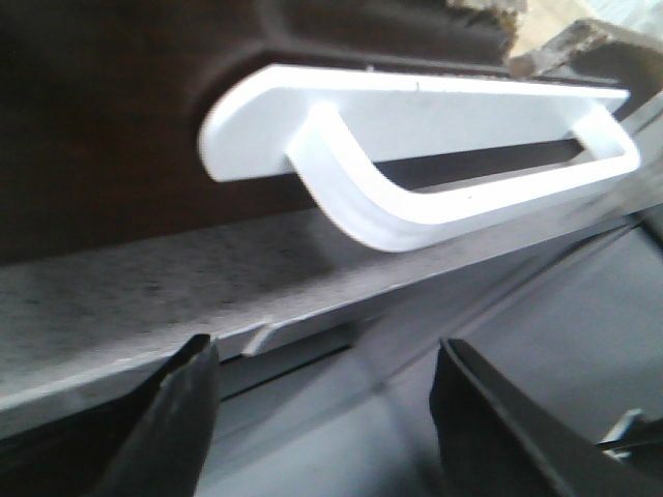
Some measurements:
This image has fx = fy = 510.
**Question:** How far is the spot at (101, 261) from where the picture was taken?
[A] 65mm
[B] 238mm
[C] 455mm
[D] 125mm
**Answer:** [B] 238mm

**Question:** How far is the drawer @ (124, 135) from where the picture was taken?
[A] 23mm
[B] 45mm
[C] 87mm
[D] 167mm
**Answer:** [C] 87mm

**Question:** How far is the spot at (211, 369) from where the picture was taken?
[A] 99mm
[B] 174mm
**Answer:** [A] 99mm

